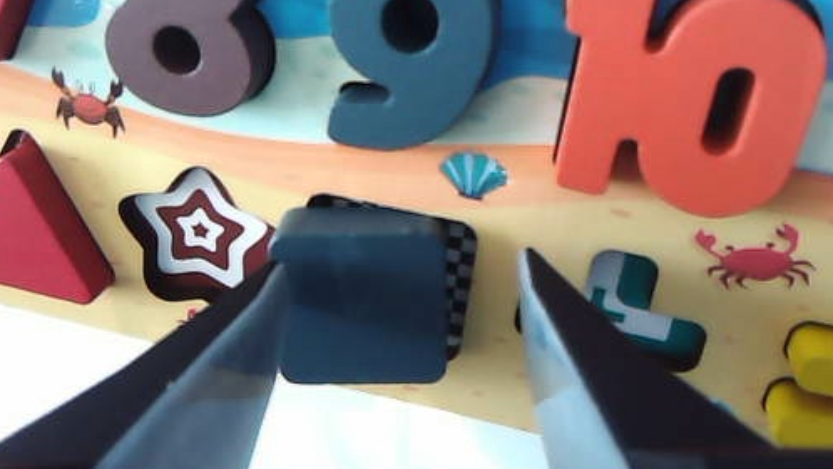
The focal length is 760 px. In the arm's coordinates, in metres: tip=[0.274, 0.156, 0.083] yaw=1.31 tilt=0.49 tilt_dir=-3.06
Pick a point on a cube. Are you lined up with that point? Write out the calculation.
Cube: at (365, 292)
Spot straight below the gripper: (401, 276)
Error right in the picture ≈ -0.007 m
Error up in the picture ≈ -0.004 m
Picture right, in the arm's axes = (cos(yaw), sin(yaw)) = (cos(1.31), sin(1.31)) = (0.258, 0.966)
Picture up, in the arm's axes = (-sin(yaw), cos(yaw)) = (-0.966, 0.258)
Move = error right × picture right + error up × picture up = -0.007 × (0.258, 0.966) + (-0.004) × (-0.966, 0.258) = (0.002, -0.008) m
Goal = tip + move = (0.274, 0.156) + (0.002, -0.008) = (0.276, 0.148) m
Distance to move = √(0.002² + (-0.008)²) = 0.008 m
Lined up (within 0.02 m)? 0.008 < 0.02, so yes
